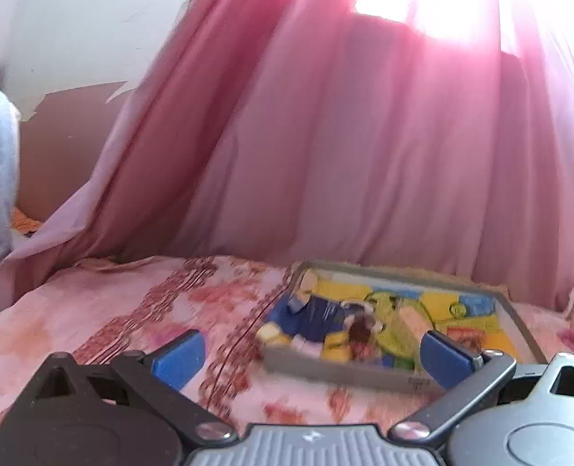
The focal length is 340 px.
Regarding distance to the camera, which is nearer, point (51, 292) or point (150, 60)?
point (51, 292)

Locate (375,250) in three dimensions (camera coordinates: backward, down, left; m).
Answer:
(-0.684, 0.037, -0.184)

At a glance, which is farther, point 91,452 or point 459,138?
point 459,138

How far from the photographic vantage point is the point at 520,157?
576 mm

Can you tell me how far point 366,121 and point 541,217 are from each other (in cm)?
41.5

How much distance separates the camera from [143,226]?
63.7cm

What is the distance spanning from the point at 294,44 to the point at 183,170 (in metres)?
0.31

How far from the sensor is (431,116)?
1.852ft

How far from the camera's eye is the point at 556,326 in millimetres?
419

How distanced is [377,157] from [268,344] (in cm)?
44.2

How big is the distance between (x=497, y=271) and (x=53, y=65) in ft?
4.48

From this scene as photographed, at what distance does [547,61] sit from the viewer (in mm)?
403

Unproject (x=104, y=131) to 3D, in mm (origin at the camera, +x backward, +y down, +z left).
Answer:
(-774, -274, 488)

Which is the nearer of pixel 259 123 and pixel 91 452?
pixel 91 452

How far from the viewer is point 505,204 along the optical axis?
59.9 cm

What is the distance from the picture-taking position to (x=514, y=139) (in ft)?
1.87

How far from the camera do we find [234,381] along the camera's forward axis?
32.2 cm

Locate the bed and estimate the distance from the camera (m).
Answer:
(97, 318), 0.410 m
